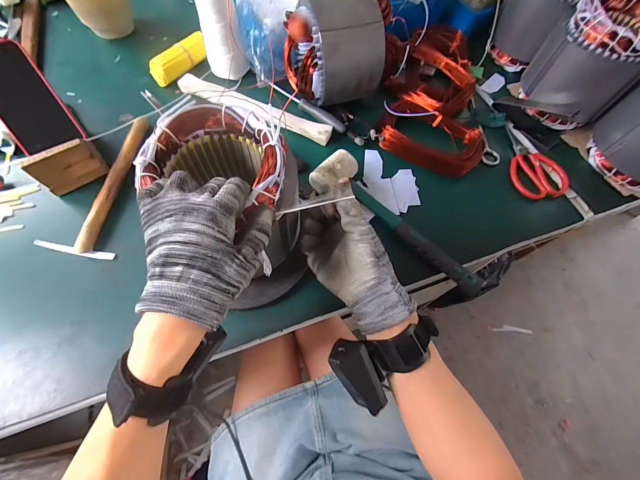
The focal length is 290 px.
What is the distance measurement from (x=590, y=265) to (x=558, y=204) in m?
1.019

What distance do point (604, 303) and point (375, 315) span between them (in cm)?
137.6

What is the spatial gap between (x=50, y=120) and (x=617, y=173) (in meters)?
0.892

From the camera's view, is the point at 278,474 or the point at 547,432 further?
the point at 547,432

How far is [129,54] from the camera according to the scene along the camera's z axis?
0.607 meters

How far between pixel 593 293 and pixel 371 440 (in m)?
1.240

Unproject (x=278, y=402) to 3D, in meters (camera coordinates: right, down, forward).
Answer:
(-0.069, 0.272, 0.490)

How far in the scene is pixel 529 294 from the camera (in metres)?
1.158

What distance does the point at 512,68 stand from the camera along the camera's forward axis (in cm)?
59.6

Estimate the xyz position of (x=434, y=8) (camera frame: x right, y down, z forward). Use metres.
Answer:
(0.227, -0.461, 0.581)

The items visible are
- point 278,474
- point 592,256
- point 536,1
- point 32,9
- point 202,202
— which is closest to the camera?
point 202,202

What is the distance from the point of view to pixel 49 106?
441 mm

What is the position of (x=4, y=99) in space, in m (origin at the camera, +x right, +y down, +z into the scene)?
(-0.456, -0.203, 0.422)

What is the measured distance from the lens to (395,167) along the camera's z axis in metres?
0.502

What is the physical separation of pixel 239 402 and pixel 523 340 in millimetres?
1067

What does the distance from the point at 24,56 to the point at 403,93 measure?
23.85 inches

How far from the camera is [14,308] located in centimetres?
36.7

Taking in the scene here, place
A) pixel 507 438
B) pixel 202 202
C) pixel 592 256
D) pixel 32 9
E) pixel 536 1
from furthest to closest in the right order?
pixel 592 256
pixel 507 438
pixel 32 9
pixel 536 1
pixel 202 202

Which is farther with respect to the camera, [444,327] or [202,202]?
[444,327]

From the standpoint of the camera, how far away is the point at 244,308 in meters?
0.377

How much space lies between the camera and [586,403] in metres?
1.013

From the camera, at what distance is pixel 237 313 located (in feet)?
1.240
